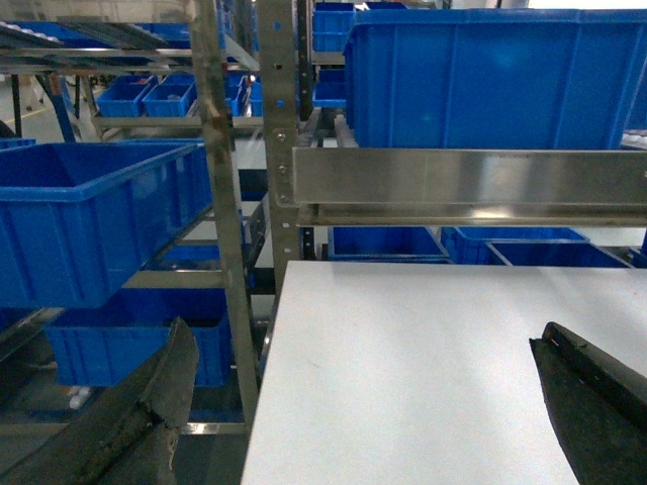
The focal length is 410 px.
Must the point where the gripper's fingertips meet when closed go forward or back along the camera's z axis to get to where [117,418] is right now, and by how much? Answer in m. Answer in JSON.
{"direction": "back", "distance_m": 0.027}

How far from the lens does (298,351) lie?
45.6 cm

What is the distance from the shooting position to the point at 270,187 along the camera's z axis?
659 millimetres

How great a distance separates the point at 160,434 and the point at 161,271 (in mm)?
674

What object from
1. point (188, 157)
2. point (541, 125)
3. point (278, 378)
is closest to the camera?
point (278, 378)

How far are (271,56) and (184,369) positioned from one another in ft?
1.834

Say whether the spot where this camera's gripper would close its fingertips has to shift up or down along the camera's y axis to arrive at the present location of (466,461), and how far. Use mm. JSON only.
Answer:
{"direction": "down", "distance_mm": 155}

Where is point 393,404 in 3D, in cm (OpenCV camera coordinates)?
(5.7, 14.9, 39.4)

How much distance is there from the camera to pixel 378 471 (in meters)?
0.333

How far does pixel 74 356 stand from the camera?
960mm

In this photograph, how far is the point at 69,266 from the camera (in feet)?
1.731

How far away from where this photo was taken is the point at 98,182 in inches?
20.88

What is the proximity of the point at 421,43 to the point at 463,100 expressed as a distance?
83 millimetres

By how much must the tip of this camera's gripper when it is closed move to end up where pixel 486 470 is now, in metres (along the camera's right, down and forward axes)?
(0.116, 0.159, 0.234)

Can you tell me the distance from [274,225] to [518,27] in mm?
440

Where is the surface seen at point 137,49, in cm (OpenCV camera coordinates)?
(-38.7, -39.8, 79.8)

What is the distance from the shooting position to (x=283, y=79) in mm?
578

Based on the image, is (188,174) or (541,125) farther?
(188,174)

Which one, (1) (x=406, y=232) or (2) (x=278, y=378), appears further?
(1) (x=406, y=232)

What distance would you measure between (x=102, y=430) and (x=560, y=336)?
96mm

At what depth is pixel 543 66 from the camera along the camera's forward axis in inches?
18.47

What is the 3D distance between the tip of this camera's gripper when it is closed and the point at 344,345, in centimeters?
37.6

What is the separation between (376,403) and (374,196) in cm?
25.2

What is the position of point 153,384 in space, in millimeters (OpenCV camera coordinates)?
(-37, 27, 82)

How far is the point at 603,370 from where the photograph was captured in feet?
0.267

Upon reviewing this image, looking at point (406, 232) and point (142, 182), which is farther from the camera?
point (406, 232)

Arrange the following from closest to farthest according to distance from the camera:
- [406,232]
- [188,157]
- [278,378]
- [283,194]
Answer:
1. [278,378]
2. [283,194]
3. [188,157]
4. [406,232]
